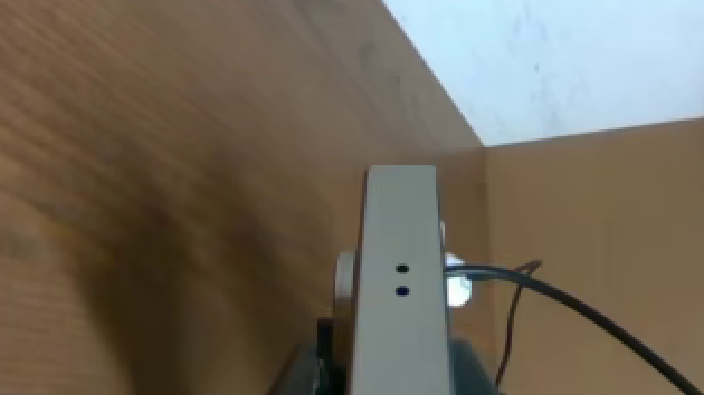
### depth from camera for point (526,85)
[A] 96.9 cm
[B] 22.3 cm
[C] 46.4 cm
A

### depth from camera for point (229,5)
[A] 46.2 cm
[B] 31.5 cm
A

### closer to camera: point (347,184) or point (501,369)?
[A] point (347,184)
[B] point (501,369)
A

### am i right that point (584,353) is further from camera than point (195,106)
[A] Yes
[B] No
A

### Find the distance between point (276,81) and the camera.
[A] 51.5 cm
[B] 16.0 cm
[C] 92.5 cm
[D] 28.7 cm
A

